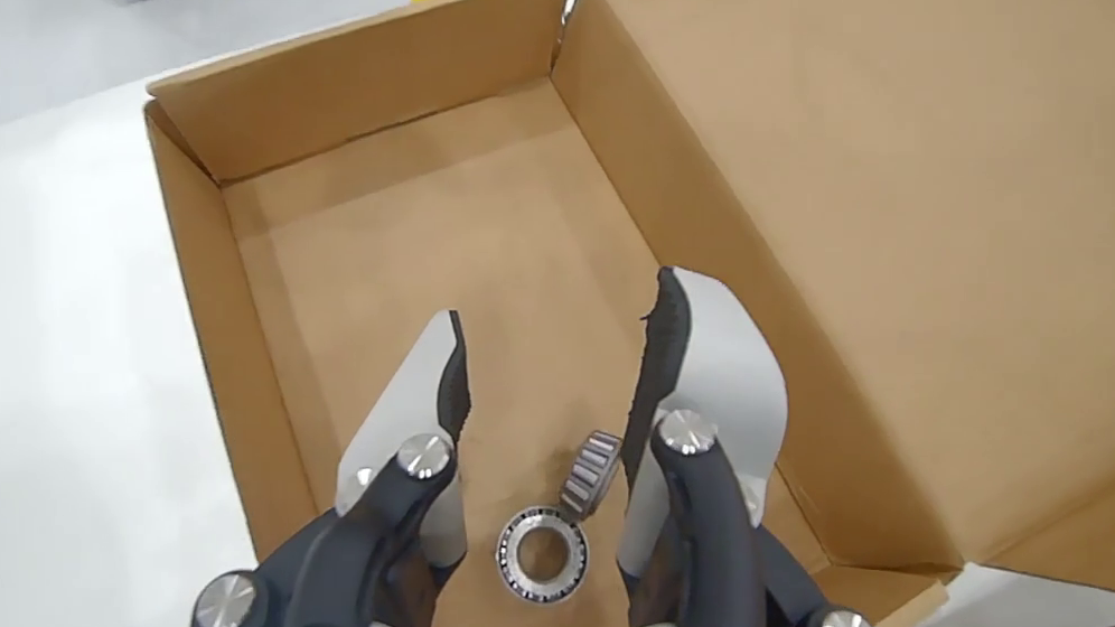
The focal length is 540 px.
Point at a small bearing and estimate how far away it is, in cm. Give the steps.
Position in the image: (539, 520)
Edges: (504, 526), (578, 583)
Size in the image = √((578 - 504)² + (583 - 526)²) = 93 px
Real size ≈ 3.7 cm
Distance = focal length × real size / size in the image = 540 × 3.7 / 93 = 21.5 cm
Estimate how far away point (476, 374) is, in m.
0.253
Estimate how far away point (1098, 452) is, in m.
0.171
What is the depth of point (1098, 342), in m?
0.179
